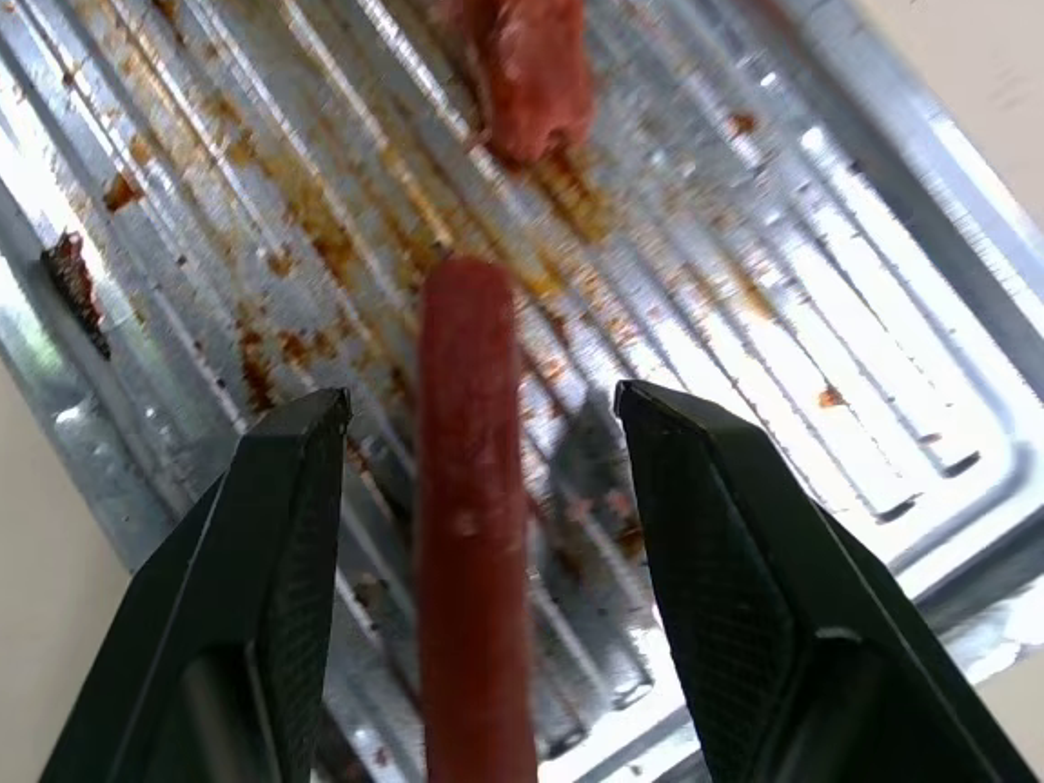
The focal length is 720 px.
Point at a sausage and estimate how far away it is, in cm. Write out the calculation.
Pixel: (474, 440)
Edge pixels: (416, 522), (527, 518)
Span in the image = √((527 − 416)² + (522 − 518)²) = 111 px
Physical span ≈ 1.6 cm
Depth = focal length × physical span ÷ span in the image = 720 × 1.6 ÷ 111 = 10.4 cm
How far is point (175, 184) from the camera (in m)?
0.12
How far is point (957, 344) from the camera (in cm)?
11.7
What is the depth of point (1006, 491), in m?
0.12
